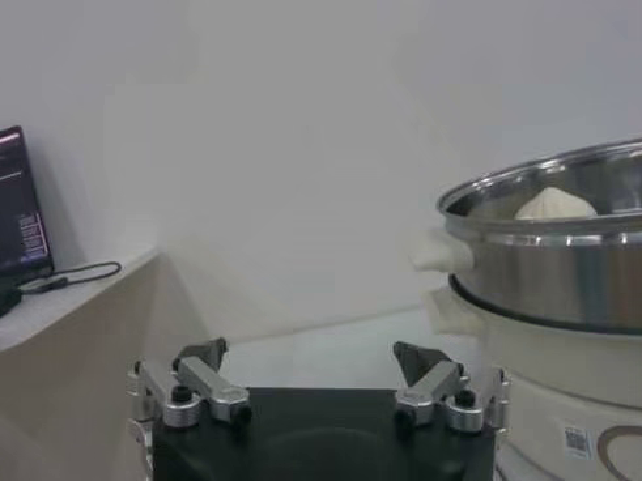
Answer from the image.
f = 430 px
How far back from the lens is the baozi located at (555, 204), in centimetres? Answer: The camera is 41.9 cm from the baozi located at (555, 204).
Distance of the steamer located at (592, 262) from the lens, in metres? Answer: I'd say 0.253 m.
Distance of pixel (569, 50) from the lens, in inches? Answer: The depth is 24.5 in.
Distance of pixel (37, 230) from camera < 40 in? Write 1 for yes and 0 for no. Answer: 1
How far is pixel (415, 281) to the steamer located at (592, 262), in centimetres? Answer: Around 46.7 cm.
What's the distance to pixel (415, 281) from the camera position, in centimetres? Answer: Roughly 71.6 cm.
